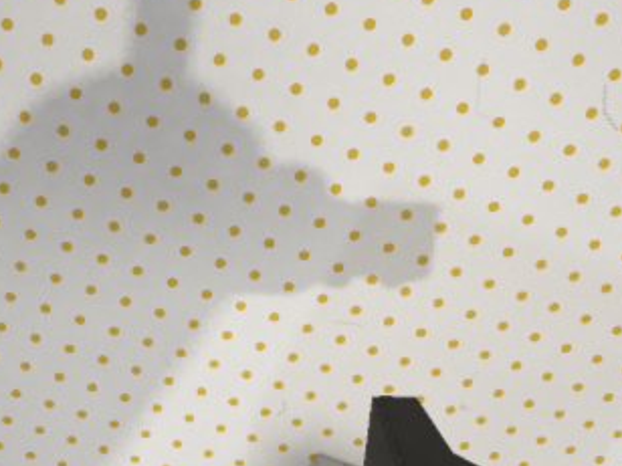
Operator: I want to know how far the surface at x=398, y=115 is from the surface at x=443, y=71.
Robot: Straight-line distance, the surface at x=398, y=115 to the surface at x=443, y=71: 0.6 inches.
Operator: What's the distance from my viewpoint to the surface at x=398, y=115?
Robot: The camera's distance to the surface at x=398, y=115 comes out to 7.8 inches.
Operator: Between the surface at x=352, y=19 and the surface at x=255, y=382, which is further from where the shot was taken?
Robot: Of the two, the surface at x=255, y=382 and the surface at x=352, y=19, the farther is the surface at x=255, y=382.
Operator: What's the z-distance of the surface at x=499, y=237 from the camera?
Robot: The surface at x=499, y=237 lies at roughly 8.5 inches from the camera.
